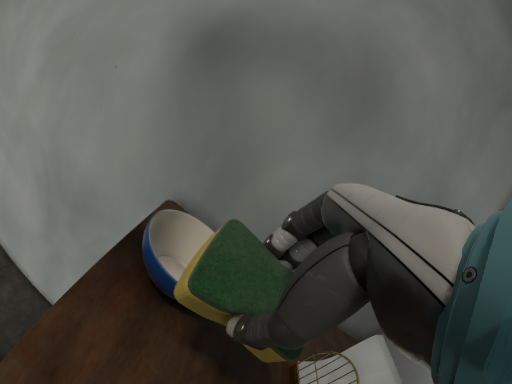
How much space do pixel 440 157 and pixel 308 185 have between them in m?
0.33

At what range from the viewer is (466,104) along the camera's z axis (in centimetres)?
41.9

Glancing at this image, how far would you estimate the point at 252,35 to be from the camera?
1.365ft

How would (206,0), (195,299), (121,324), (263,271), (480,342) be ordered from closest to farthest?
1. (480,342)
2. (195,299)
3. (263,271)
4. (121,324)
5. (206,0)

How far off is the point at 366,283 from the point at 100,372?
241mm

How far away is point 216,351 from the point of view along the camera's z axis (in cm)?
28.1

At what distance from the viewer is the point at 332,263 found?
0.08 meters

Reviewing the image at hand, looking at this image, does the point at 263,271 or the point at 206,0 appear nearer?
the point at 263,271

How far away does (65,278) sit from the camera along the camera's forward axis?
62.4 centimetres

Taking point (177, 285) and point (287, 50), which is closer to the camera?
point (177, 285)

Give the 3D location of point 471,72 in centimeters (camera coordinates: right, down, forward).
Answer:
(52.9, -29.4, 39.3)

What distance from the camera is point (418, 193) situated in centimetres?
48.9

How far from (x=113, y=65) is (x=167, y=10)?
169mm

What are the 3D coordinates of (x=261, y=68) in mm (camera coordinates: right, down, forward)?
(11, -237, 435)

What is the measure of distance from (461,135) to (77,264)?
1.11 metres

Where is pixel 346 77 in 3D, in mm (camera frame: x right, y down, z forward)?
(178, -226, 430)

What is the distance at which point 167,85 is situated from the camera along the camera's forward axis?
45.1cm

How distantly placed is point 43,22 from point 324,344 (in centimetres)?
112.5

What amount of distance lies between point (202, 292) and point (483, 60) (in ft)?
2.53

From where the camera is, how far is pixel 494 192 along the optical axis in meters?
0.47

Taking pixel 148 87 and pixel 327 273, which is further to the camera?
pixel 148 87

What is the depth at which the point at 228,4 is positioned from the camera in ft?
1.30

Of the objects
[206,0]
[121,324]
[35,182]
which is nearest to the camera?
[121,324]
